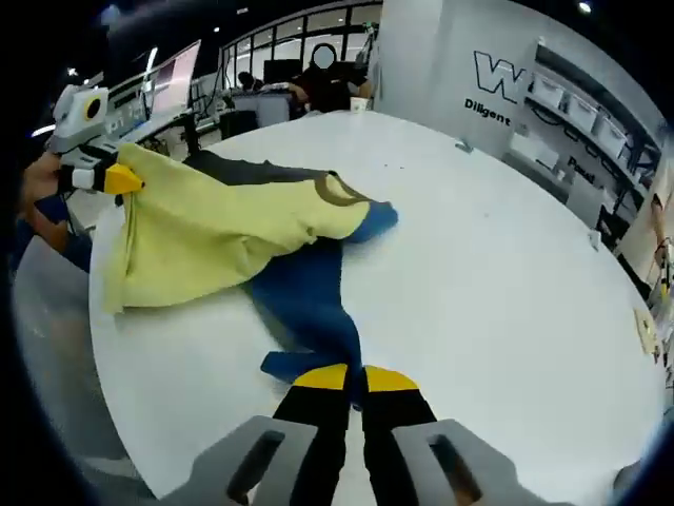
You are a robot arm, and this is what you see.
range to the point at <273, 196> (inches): 12
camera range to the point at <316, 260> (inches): 9
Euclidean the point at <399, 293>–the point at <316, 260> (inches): 4
